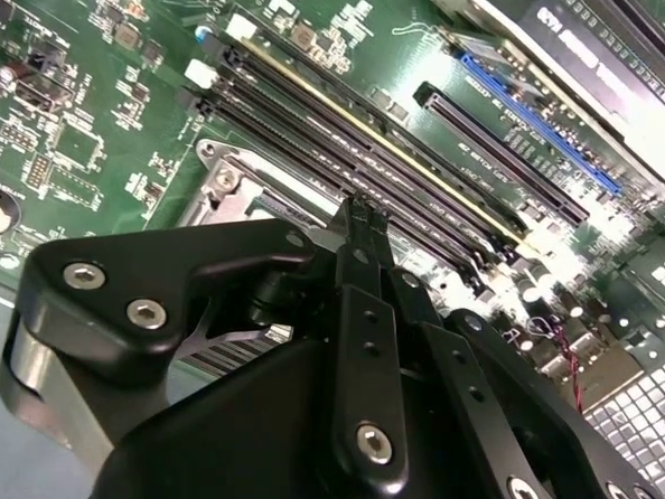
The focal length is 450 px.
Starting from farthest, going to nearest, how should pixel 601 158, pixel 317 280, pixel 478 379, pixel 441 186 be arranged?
pixel 441 186 > pixel 601 158 > pixel 317 280 > pixel 478 379

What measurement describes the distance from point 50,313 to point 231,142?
12.4cm

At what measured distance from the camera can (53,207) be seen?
19.2 cm

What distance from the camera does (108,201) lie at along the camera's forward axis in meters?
0.191

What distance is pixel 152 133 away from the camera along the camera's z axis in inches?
6.96

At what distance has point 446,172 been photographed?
7.37 inches

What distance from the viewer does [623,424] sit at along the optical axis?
20.0 cm

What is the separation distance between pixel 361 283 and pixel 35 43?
0.497ft

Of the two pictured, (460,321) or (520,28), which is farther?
(460,321)

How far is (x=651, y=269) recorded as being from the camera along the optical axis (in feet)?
0.664

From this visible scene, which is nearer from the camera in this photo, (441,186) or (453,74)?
(453,74)

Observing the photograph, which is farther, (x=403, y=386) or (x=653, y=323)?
(x=653, y=323)

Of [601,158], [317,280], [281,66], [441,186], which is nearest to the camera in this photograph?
[317,280]

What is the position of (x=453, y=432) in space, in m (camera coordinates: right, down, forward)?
(0.021, 0.032, 0.077)

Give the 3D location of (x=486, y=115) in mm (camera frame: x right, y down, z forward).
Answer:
(61, -53, 177)

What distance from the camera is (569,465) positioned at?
0.279 feet

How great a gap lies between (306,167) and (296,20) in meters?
0.054

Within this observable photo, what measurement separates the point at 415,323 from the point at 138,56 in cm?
14.1

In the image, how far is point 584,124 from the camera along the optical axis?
10.9cm

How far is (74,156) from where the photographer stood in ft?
0.593

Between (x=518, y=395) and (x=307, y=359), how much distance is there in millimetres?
50

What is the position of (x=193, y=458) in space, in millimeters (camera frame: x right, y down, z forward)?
(-19, 28, 59)

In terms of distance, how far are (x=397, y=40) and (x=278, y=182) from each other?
0.235ft
